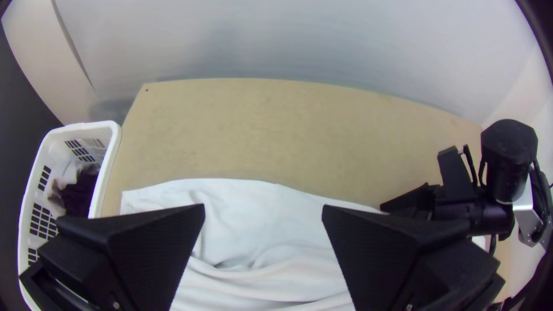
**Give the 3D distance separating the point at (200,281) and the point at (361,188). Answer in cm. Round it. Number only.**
27

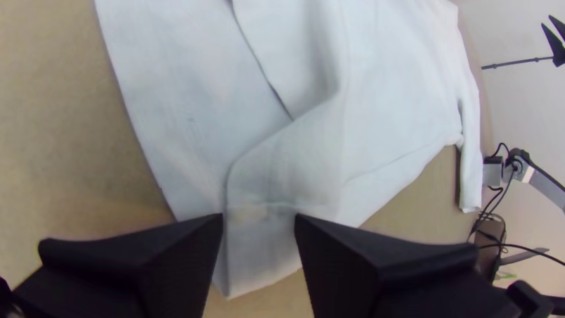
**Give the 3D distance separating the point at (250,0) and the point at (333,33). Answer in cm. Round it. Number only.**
6

